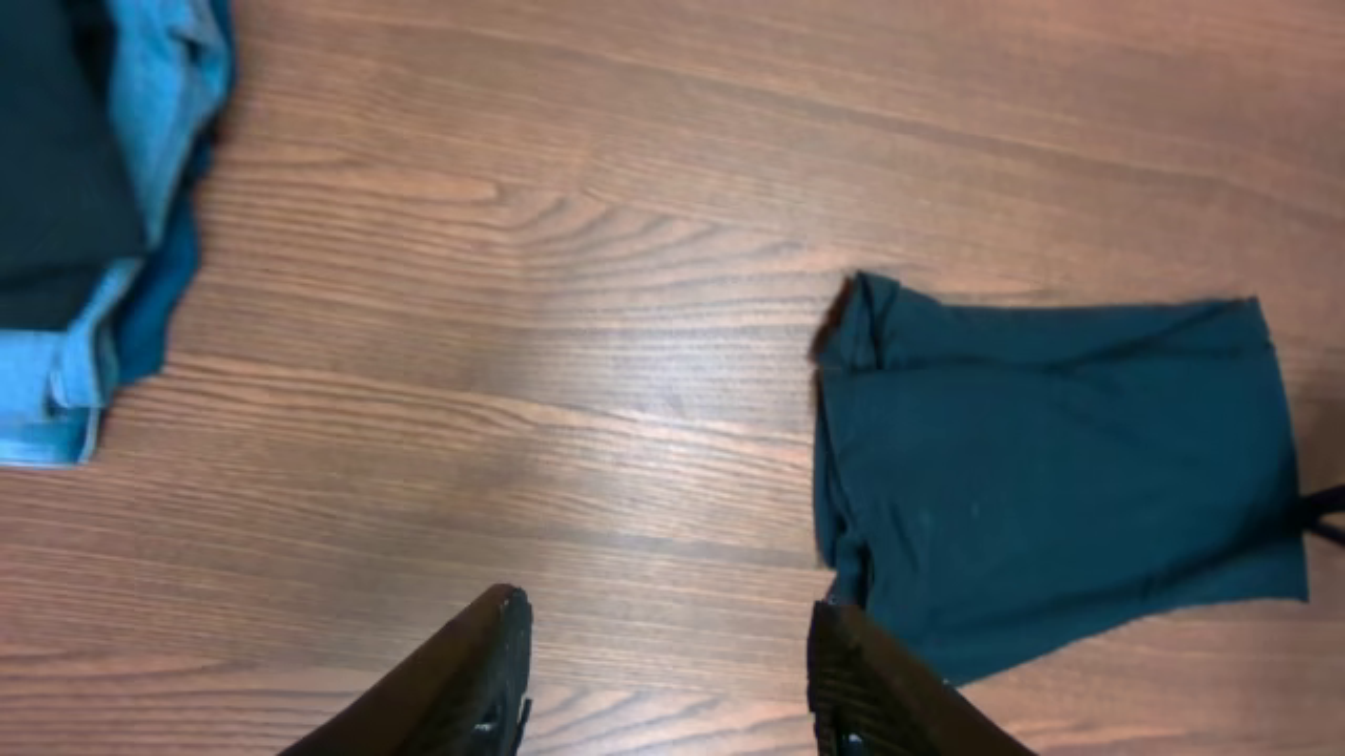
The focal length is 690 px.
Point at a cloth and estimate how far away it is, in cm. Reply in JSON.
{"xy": [1058, 481], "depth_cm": 43.9}
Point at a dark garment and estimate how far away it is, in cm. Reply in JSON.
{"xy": [68, 200], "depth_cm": 26.7}
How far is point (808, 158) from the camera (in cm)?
43.1
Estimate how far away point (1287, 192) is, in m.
0.489
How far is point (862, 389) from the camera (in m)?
0.410
